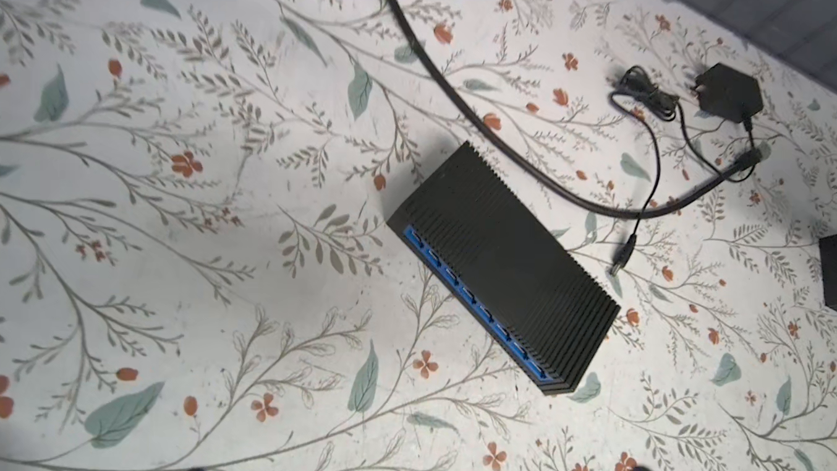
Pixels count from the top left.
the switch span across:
6.9 centimetres
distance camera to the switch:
24.4 centimetres
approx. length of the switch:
13.9 centimetres
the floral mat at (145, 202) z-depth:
21.5 centimetres
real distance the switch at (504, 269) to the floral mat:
19.6 centimetres
